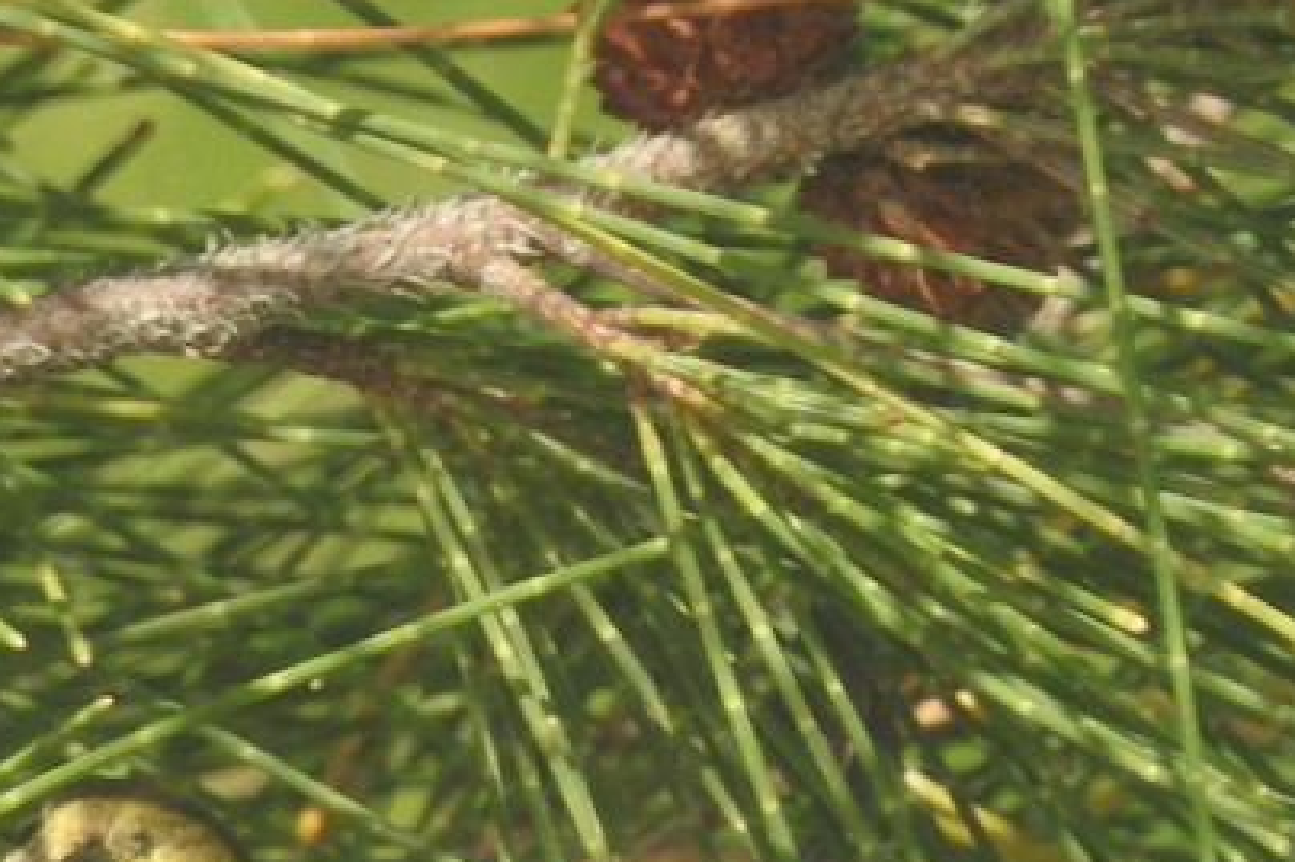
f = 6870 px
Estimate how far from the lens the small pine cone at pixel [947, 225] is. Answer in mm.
530 mm
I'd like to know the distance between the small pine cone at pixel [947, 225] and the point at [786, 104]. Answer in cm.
1.7 cm
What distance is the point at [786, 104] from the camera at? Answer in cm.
52.2 cm
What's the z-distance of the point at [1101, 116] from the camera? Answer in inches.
20.1 in
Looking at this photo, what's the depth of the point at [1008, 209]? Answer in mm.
530 mm
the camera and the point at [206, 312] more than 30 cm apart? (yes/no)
yes
